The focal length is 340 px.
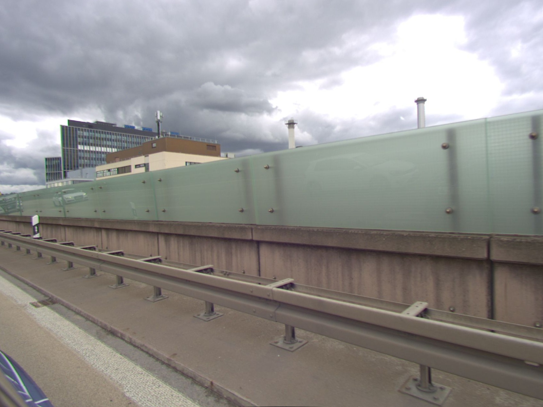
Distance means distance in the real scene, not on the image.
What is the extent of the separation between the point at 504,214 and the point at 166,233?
5668mm

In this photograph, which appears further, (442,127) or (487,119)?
(442,127)

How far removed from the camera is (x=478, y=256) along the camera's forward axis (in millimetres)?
2983

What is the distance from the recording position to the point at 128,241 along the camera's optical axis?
8004 mm

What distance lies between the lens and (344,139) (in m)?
3.86

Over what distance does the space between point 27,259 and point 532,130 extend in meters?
11.6

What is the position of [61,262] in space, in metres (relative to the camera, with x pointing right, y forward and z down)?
(-5.41, 8.94, 1.47)

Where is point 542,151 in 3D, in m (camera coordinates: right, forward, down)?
(2.26, 2.75, -0.43)

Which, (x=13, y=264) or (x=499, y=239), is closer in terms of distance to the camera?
(x=499, y=239)

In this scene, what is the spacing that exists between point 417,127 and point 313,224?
1.74 metres

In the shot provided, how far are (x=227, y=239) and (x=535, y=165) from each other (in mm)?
4101

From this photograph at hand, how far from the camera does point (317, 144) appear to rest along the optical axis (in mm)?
4139

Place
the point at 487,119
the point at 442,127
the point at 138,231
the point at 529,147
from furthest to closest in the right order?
the point at 138,231 → the point at 442,127 → the point at 487,119 → the point at 529,147

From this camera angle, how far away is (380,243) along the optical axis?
356cm

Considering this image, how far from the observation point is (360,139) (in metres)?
3.74

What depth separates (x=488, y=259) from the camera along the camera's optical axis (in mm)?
2969

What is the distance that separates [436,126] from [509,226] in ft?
3.59

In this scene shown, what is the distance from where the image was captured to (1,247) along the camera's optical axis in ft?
43.3

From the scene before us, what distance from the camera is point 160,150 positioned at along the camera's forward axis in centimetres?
7966

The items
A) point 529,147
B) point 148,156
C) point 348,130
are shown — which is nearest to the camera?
point 529,147

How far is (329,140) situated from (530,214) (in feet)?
6.81

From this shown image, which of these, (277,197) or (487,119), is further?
(277,197)

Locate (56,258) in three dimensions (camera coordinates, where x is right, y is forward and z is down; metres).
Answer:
(-5.52, 8.92, 1.38)
